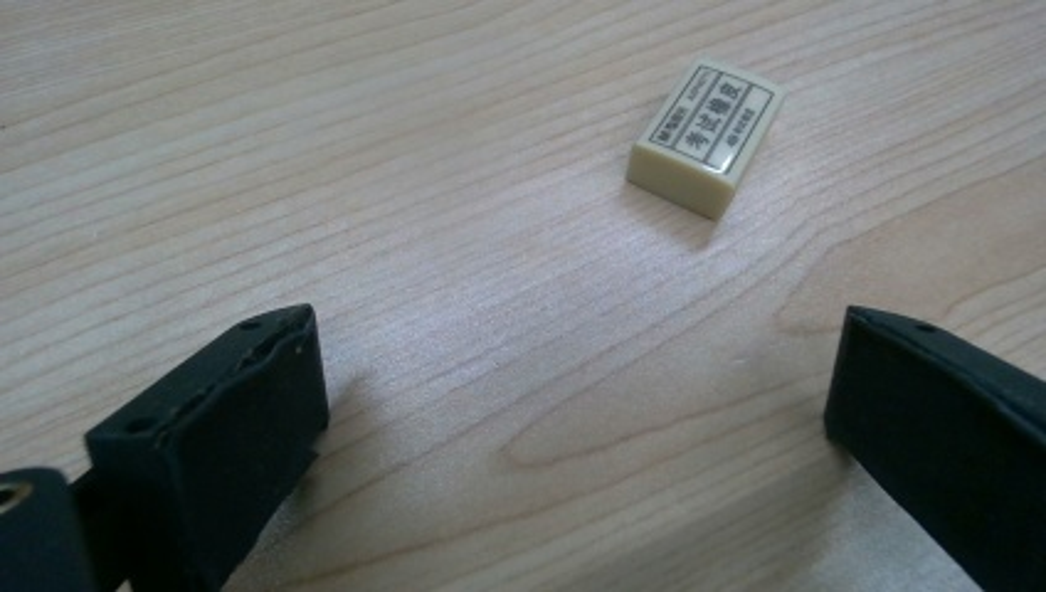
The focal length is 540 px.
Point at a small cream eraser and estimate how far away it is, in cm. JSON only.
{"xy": [694, 146], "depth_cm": 11.0}
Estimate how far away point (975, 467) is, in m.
0.063
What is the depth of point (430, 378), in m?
0.102
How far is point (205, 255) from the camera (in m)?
0.114
